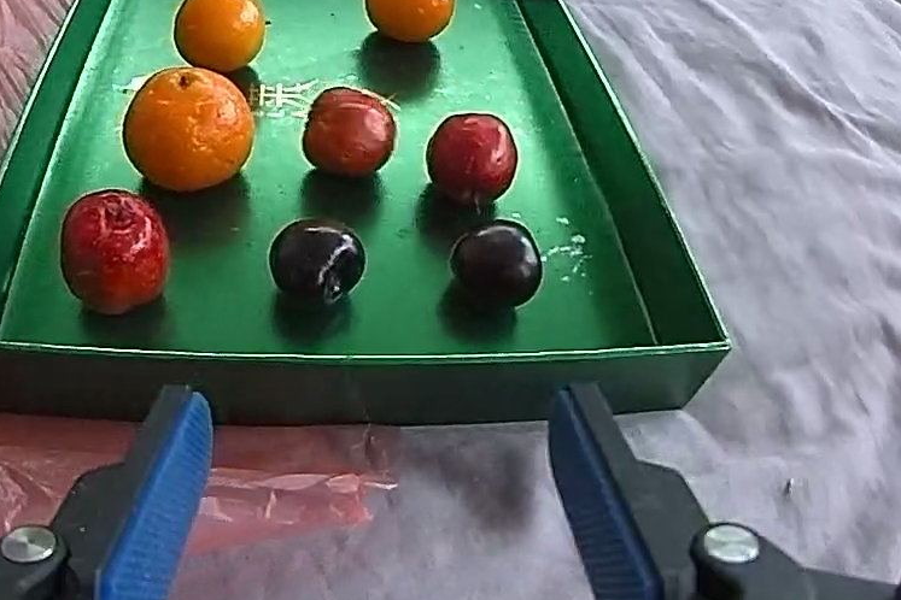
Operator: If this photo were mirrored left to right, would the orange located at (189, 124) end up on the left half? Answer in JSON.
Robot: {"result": "no"}
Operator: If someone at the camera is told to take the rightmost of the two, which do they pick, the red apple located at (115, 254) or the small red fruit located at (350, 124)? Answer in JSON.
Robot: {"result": "the small red fruit"}
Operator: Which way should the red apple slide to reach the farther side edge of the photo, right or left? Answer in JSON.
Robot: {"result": "right"}
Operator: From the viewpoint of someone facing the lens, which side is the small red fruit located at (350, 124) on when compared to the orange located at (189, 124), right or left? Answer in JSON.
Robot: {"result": "left"}
